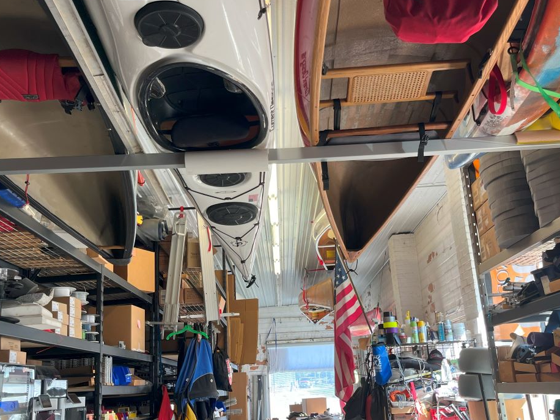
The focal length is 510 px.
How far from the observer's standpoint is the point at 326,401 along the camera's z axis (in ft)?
39.5

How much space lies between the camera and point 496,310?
3.50m

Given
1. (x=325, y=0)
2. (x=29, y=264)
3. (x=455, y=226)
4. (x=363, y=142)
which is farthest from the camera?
(x=455, y=226)

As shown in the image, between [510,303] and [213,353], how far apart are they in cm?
309

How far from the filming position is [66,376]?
3.85 metres

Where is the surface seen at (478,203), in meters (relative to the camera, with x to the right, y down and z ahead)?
(1.46, -0.04, 3.77)

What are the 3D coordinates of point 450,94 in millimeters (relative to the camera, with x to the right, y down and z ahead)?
(787, -531, 2386)

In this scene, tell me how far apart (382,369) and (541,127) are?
3.08m

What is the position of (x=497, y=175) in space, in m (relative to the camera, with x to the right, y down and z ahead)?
(1.37, -0.21, 3.24)

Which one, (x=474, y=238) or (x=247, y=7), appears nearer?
(x=247, y=7)

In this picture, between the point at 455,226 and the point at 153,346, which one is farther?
the point at 455,226

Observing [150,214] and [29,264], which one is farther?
[150,214]

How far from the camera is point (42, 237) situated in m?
2.74

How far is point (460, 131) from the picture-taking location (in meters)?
2.41

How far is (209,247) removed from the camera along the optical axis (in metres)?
4.44

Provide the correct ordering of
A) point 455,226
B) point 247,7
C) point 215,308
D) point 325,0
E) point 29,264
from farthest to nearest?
point 455,226 → point 215,308 → point 29,264 → point 247,7 → point 325,0

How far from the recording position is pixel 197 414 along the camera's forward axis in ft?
16.0

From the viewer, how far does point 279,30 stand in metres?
3.64

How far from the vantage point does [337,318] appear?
514 centimetres

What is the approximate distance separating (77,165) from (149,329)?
3.13 metres

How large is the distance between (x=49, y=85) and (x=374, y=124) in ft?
5.07

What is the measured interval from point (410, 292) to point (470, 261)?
2.95 meters

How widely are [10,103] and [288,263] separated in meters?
8.06
